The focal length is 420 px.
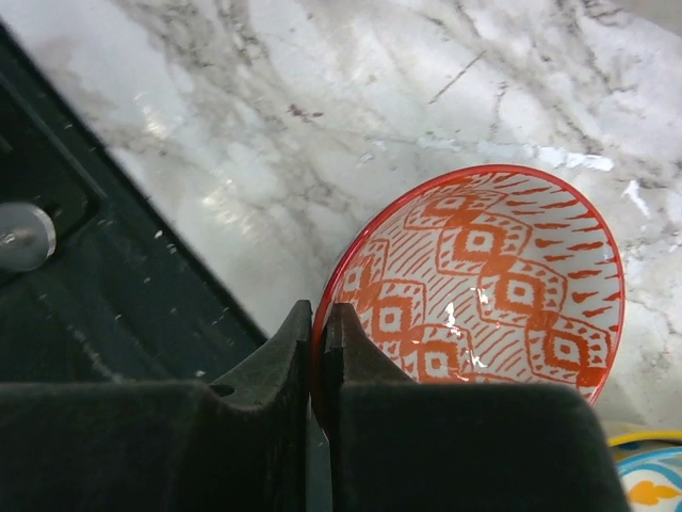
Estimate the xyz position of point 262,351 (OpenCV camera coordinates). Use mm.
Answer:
(-19, 22, 98)

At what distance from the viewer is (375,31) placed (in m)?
0.177

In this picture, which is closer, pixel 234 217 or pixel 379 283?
pixel 379 283

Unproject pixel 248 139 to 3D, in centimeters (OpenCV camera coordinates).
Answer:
(-4.1, -5.1, 18.1)

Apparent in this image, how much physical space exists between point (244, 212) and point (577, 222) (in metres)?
0.134

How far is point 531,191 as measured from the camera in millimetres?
145

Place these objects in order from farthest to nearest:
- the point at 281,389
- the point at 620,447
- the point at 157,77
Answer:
1. the point at 157,77
2. the point at 620,447
3. the point at 281,389

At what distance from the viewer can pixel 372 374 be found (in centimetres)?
8.3

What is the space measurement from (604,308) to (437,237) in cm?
7.2

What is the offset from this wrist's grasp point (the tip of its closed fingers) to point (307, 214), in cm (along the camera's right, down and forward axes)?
(-0.9, -3.7, 3.8)

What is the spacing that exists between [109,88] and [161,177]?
0.042m

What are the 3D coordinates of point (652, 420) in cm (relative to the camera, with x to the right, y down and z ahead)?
(15.7, 8.2, 21.0)

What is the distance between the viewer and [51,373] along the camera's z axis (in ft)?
0.628

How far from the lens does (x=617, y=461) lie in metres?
0.149

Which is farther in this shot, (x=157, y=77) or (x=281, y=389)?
(x=157, y=77)

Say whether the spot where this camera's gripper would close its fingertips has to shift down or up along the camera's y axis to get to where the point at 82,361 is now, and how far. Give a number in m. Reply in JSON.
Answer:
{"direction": "down", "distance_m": 0.029}

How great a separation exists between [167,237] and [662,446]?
21.3 centimetres

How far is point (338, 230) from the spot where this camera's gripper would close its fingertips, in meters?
0.050

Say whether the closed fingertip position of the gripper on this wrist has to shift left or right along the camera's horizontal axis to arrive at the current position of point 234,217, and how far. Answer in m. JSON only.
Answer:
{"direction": "left", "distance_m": 0.041}

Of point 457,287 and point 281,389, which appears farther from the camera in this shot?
point 457,287

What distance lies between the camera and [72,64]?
174 millimetres

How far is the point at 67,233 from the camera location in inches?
7.17

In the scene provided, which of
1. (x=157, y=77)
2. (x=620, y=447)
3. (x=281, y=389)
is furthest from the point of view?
(x=157, y=77)

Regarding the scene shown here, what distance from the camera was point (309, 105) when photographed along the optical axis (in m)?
0.180

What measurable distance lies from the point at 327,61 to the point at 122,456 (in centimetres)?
17.7

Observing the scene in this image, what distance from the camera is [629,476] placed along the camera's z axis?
188 mm

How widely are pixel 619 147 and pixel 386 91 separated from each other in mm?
109
